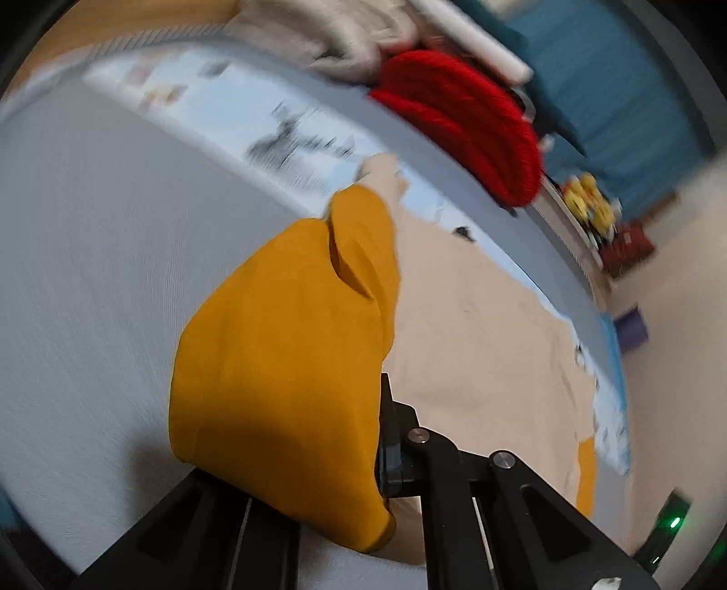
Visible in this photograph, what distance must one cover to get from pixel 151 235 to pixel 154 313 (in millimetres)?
74

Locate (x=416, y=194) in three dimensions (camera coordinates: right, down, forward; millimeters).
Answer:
(95, -199, 455)

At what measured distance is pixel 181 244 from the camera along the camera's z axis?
199 millimetres

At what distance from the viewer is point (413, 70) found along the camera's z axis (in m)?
0.498

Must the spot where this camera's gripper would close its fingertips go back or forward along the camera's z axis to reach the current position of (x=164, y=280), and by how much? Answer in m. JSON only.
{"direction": "forward", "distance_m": 0.049}

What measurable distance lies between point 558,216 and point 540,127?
557mm

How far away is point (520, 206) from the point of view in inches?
27.56

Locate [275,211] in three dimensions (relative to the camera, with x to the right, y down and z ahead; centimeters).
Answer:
(-9.1, -10.2, 27.2)

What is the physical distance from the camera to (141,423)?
0.129 metres

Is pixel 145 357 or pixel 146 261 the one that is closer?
pixel 145 357

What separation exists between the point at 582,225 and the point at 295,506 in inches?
64.95

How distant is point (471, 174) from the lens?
0.707 meters

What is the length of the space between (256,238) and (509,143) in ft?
2.237

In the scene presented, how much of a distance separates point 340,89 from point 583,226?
4.435 feet

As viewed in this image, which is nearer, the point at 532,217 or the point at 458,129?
the point at 458,129

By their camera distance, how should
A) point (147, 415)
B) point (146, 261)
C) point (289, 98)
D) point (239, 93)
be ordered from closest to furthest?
point (147, 415)
point (146, 261)
point (239, 93)
point (289, 98)

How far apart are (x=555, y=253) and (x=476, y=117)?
2.199ft

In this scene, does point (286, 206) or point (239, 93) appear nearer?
point (286, 206)

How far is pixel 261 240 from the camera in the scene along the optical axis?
0.808 ft

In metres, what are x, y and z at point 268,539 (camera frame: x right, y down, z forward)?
(-0.021, 0.051, 0.043)

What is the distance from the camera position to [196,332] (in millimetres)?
71

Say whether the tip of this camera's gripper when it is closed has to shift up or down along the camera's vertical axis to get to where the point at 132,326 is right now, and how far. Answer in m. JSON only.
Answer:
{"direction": "up", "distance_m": 0.022}

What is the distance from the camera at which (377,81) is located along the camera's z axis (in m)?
0.596

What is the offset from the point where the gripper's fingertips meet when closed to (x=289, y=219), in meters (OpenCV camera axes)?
(-0.076, -0.128, 0.146)

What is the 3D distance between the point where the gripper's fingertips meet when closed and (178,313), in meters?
0.147

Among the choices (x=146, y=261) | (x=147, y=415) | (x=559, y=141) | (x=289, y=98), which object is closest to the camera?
(x=147, y=415)

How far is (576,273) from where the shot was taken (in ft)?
3.371
